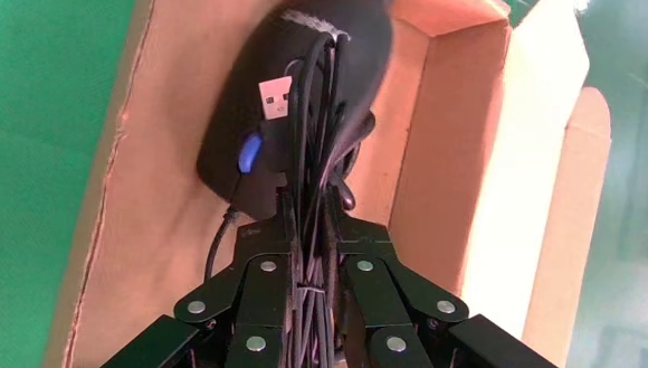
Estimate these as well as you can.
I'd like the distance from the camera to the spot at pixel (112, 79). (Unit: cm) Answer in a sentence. The spot at pixel (112, 79) is at a depth of 18.6cm.
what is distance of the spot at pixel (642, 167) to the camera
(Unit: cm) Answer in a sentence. The distance from the camera to the spot at pixel (642, 167) comes out to 49.1cm.
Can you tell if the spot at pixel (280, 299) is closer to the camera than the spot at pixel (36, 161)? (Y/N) Y
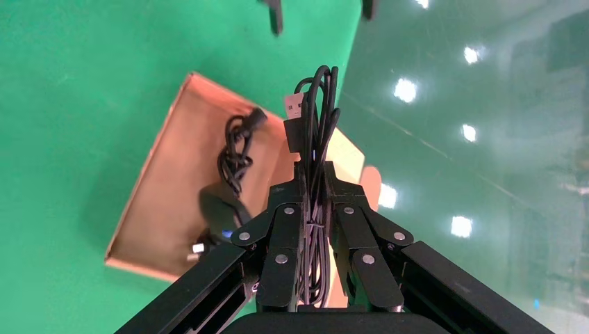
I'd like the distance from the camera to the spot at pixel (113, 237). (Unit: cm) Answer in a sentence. The spot at pixel (113, 237) is at a depth of 33.2cm.
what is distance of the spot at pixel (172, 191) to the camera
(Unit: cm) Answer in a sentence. The distance from the camera to the spot at pixel (172, 191) comes out to 38.2cm.
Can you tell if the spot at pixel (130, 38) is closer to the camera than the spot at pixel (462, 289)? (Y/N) N
